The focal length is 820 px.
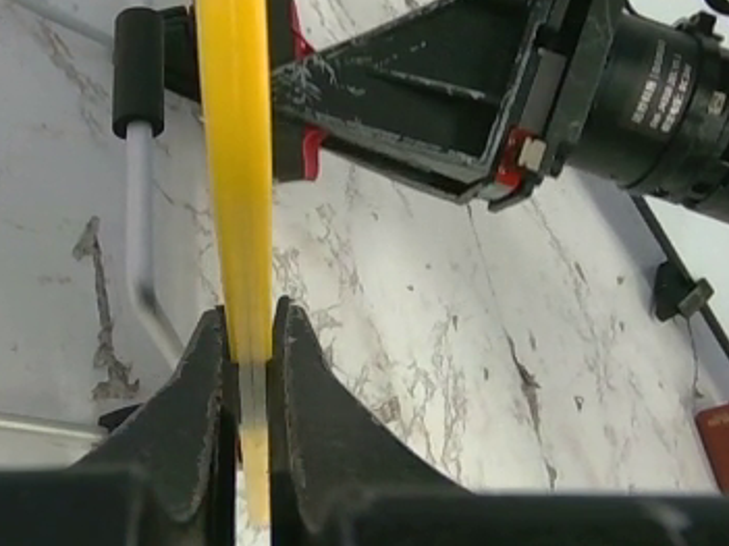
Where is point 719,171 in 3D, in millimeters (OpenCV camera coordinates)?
(117, -34, 282)

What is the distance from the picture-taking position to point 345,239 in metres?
0.37

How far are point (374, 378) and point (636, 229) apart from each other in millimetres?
361

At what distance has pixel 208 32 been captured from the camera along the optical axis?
0.268ft

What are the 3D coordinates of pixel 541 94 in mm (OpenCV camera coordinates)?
(57, -59, 273)

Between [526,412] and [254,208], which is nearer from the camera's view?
[254,208]

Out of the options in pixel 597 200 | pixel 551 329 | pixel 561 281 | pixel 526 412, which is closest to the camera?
pixel 526 412

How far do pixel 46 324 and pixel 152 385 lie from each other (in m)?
0.04

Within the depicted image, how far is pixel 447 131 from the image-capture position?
10.64 inches

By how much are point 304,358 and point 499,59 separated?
18.6cm

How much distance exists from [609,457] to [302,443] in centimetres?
41.9

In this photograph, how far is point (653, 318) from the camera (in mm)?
595

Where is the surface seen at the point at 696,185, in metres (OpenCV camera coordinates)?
(0.112, -0.030, 0.289)

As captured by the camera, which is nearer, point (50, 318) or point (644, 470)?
point (50, 318)

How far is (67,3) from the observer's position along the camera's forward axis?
293mm

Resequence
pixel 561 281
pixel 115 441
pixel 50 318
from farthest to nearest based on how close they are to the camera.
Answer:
pixel 561 281 > pixel 50 318 > pixel 115 441

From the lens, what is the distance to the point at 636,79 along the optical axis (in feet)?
0.89

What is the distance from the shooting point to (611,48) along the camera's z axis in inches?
10.76

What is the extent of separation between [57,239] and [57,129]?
0.138 ft

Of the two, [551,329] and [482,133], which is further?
[551,329]

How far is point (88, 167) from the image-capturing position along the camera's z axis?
0.27m

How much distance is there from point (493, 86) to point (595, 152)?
0.04 metres

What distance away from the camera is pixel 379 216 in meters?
0.39
